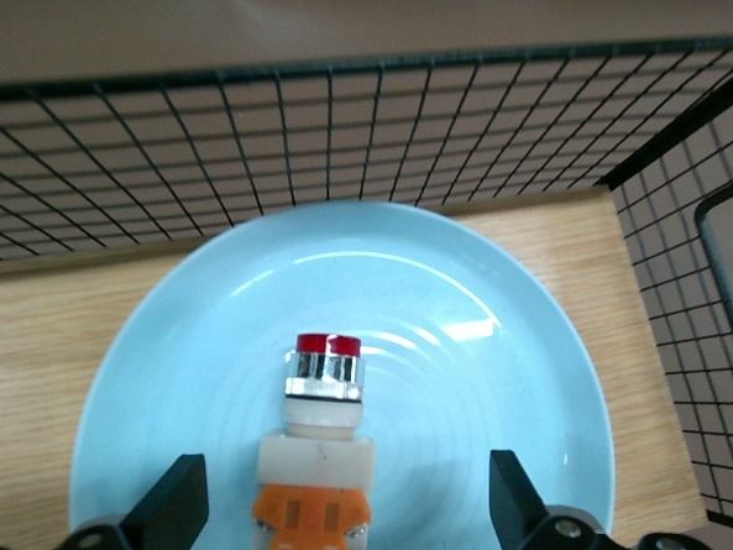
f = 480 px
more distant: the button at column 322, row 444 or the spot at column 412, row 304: the spot at column 412, row 304
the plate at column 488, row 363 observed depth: 0.21 metres
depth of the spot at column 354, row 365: 0.19 metres
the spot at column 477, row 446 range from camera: 0.20 metres
